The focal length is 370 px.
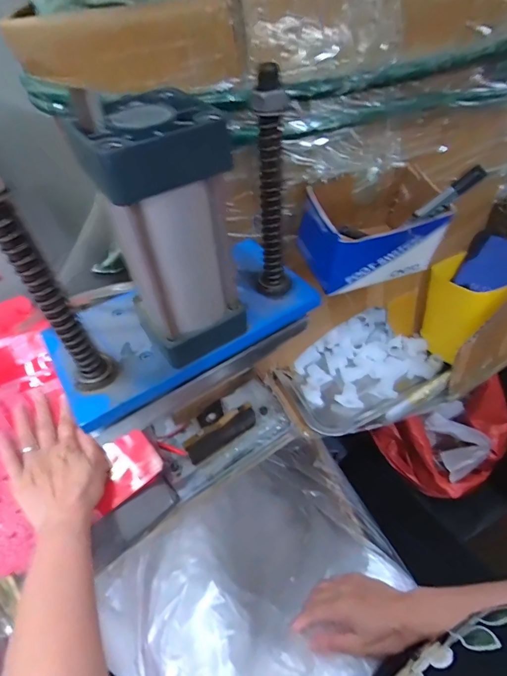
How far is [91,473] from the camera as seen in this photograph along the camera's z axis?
16.32 inches

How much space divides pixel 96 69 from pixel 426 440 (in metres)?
0.959

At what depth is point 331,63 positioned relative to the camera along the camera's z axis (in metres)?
0.317

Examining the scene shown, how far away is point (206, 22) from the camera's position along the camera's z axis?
289 millimetres

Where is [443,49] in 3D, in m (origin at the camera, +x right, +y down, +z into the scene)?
(0.180, -0.274, 0.353)

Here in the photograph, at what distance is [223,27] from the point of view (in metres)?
0.285

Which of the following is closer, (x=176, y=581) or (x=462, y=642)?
(x=462, y=642)

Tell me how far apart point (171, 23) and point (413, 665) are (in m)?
0.529

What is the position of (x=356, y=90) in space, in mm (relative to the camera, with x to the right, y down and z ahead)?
(90, -217, 326)

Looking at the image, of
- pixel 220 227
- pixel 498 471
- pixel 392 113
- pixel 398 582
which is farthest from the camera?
pixel 498 471

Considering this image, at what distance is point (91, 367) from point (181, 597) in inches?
13.33

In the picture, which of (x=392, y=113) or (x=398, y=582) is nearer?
(x=392, y=113)

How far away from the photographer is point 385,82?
33.4cm

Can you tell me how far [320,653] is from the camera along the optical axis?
1.374ft

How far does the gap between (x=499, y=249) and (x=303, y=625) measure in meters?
0.560

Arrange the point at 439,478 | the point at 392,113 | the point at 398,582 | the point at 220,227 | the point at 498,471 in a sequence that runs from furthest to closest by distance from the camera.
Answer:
the point at 498,471 > the point at 439,478 > the point at 398,582 > the point at 392,113 > the point at 220,227

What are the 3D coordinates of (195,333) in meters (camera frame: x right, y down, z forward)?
(-0.046, -0.004, 0.296)

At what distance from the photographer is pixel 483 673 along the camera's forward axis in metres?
0.242

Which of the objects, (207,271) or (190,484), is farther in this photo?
(190,484)

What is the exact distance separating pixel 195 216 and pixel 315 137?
0.176m

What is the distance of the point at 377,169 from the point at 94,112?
0.920ft

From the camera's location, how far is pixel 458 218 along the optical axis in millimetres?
535

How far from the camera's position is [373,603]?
0.435 m
